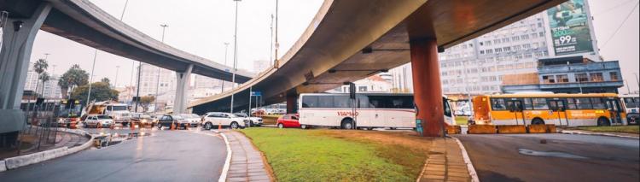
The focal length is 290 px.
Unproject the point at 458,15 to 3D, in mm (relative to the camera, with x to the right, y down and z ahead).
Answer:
(5891, -3190, 12148)

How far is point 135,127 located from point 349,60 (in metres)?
24.6

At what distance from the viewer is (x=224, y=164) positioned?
871 cm

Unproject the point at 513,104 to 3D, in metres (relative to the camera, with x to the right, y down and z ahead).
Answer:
(15.32, 1.08, 22.67)

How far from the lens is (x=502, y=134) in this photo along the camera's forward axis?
1934 centimetres

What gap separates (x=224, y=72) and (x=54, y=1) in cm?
3954

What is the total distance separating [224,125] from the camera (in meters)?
28.1

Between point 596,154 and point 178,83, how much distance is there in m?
50.9

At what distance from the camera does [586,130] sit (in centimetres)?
1853

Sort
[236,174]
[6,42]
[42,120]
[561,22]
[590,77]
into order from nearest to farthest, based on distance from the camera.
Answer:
[236,174] < [42,120] < [6,42] < [590,77] < [561,22]

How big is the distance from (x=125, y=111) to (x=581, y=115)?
1913 inches

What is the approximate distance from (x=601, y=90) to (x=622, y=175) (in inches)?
2260

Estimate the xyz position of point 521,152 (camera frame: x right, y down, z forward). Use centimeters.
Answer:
(743, 226, 1053)

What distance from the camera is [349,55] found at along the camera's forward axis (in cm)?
1770

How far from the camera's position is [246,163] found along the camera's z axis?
333 inches

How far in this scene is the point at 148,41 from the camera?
114 ft

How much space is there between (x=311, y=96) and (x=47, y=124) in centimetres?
1609

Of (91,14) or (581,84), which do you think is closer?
(91,14)

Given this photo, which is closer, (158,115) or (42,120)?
(42,120)

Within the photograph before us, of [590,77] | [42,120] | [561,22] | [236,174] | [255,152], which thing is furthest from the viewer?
[561,22]

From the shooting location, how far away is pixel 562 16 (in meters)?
71.5

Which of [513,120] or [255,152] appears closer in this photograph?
[255,152]

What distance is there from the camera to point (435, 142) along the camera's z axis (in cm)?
1251
